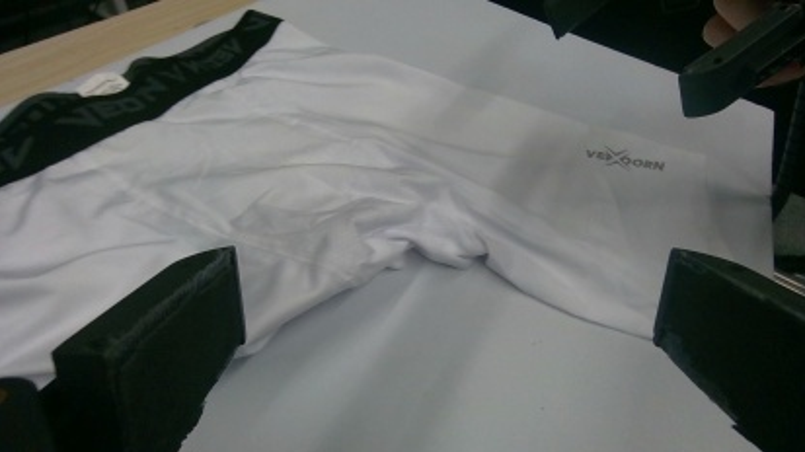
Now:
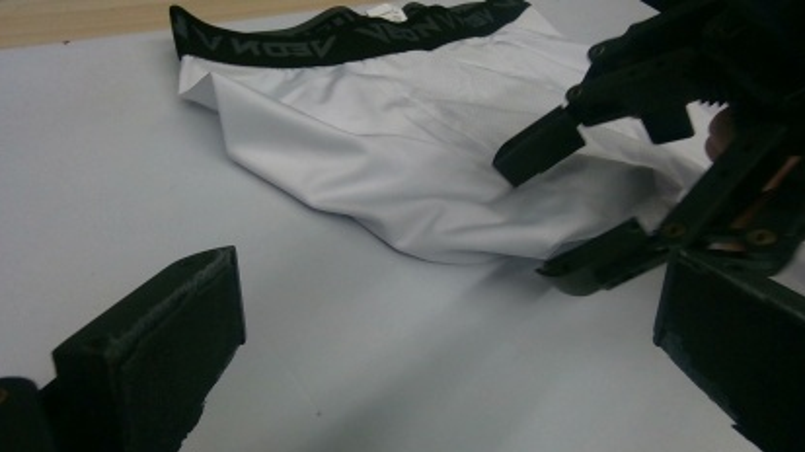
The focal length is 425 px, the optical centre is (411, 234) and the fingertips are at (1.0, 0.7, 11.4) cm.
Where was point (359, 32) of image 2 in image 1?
[61, 123]
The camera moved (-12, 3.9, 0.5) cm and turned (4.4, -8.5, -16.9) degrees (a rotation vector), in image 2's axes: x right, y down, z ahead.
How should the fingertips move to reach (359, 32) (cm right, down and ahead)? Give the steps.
In image 1: (61, 123)
Lens distortion: small
Without the rotation = (61, 123) rotated by (-4.4, 8.5, 16.9) degrees = (197, 89)
Shift in x = 197 - 359 = -162 px
Pixels from centre = 197 - 411 = -214 px
Depth = (focal length · move right - pixels from centre · move ahead) / shift = (425 · (-12) - (-214) · 0.5) / (-162) = (-5100 - (-107)) / (-162) = -4993 / (-162) = 30.8 cm
Right of the camera ≈ -3.8 cm
Down from the camera ≈ -14.8 cm
From the fingertips = (right, down, depth) - fingertips = (-3.8, -14.8, 30.8) - (1.0, 0.7, 11.4) = (-4.8, -15.5, 19.4) cm
Between the fingers? no
